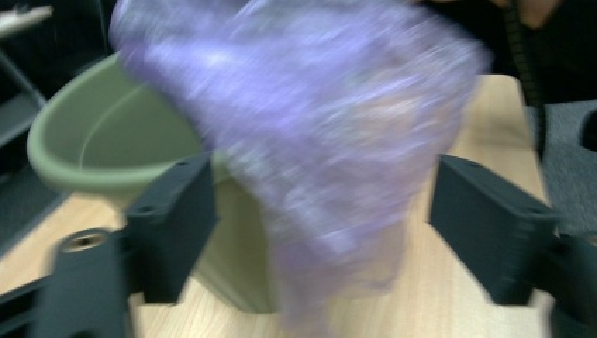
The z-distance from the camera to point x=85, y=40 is 200 centimetres.
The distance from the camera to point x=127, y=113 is 26 centimetres.
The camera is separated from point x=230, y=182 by 14 centimetres.
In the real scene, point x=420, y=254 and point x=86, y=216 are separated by 43 centimetres, point to point.
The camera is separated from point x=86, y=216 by 42 centimetres.
